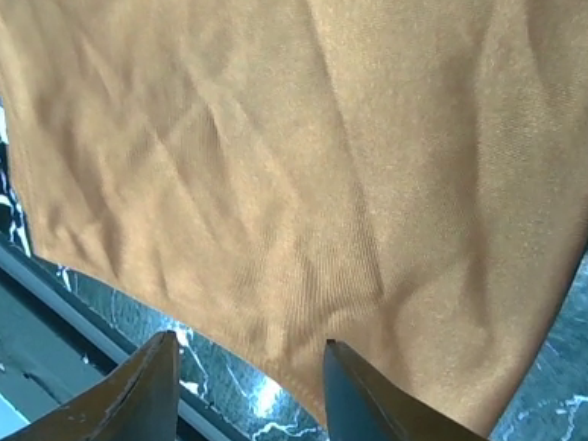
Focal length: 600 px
> Robot, is the large orange-brown soft cloth napkin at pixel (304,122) under 3 cm from your finger tips? (Y/N)
N.
